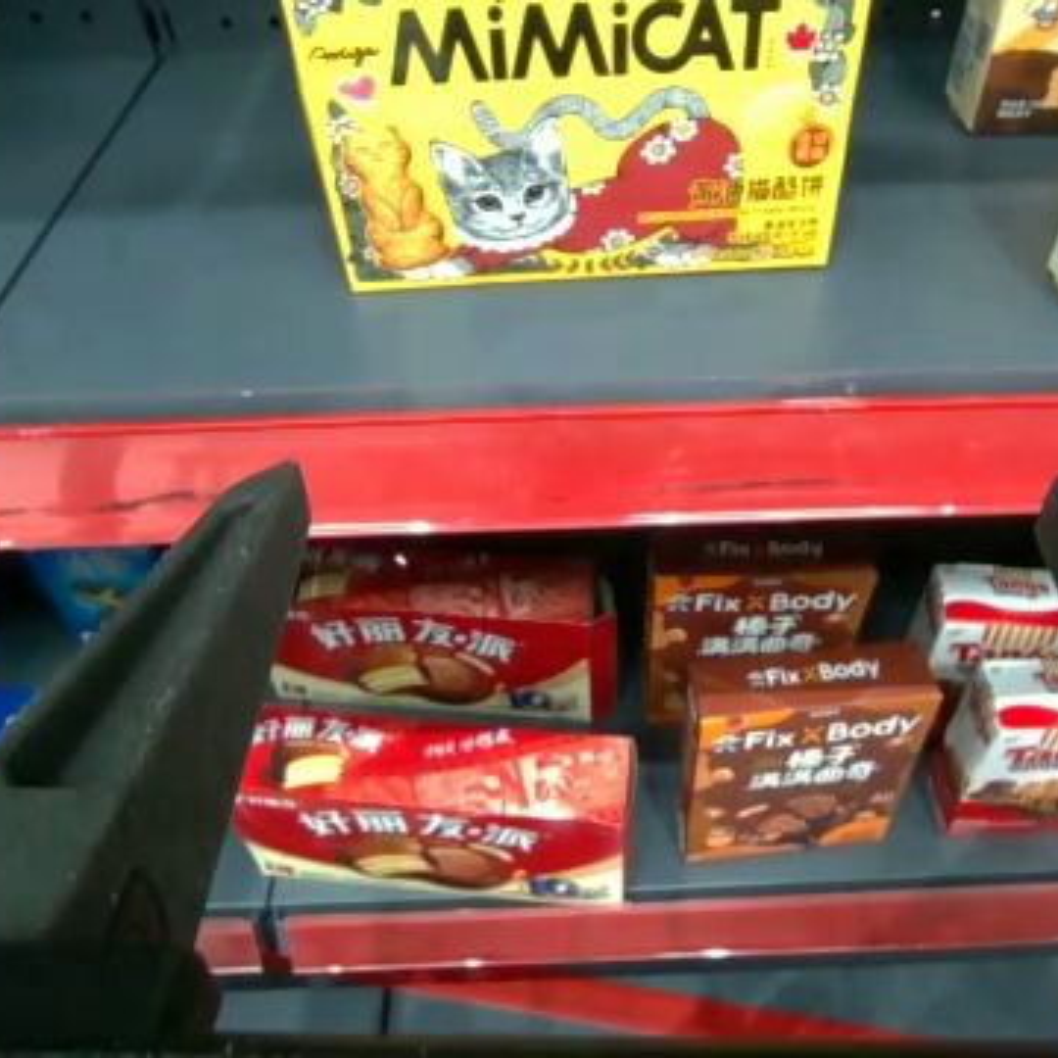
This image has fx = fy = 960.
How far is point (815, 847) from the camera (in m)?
0.734
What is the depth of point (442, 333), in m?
0.340
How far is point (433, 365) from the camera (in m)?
0.326
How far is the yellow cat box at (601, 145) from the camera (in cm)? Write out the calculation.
Actual span ≈ 18.3 cm
Opposite edges: (315, 145), (844, 145)
Span in the image = 844 - 315 = 529 px
Depth = focal length · actual span / span in the image = 960 · 18.3 / 529 = 33.2 cm
